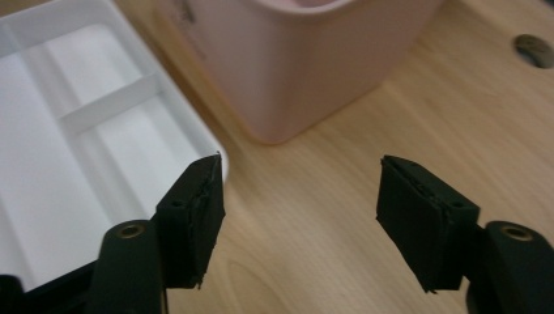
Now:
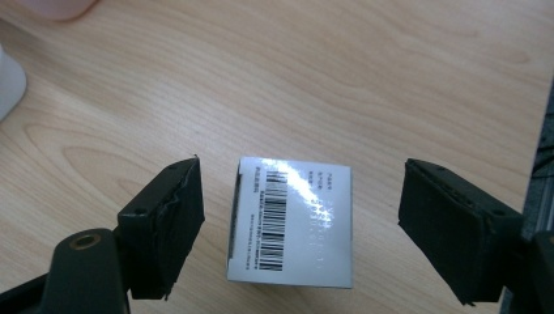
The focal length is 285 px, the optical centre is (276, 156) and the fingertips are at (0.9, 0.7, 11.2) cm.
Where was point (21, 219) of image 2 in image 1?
out of view
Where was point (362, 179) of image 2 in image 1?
out of view
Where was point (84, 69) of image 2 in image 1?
[266, 192]
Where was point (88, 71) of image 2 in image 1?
[269, 195]
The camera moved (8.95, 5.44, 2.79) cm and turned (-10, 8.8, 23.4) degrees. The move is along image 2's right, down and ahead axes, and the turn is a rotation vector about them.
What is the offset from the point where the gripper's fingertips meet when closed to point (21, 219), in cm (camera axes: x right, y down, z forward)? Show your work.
Match in image 1: out of view, so can't triangulate
Estimated depth ≈ 15.4 cm
Right of the camera = (x - centre x) · depth / focal length = (21 - 276) · 15.4 / 285 = -13.8 cm
Down from the camera = (y - centre y) · depth / focal length = (219 - 156) · 15.4 / 285 = 3.4 cm
Offset = (right, down, depth) - fingertips = (-13.8, 3.4, 15.4) - (0.9, 0.7, 11.2) = (-14.7, 2.7, 4.2) cm
Would the fingertips close on that exact spot? no
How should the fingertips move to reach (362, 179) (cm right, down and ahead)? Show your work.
Match in image 1: out of view, so can't triangulate
Estimated depth ≈ 17.7 cm
Right of the camera = (x - centre x) · depth / focal length = (362 - 276) · 17.7 / 285 = 5.3 cm
Down from the camera = (y - centre y) · depth / focal length = (179 - 156) · 17.7 / 285 = 1.4 cm
Offset = (right, down, depth) - fingertips = (5.3, 1.4, 17.7) - (0.9, 0.7, 11.2) = (4.4, 0.7, 6.5) cm
Would the fingertips close on that exact spot? no
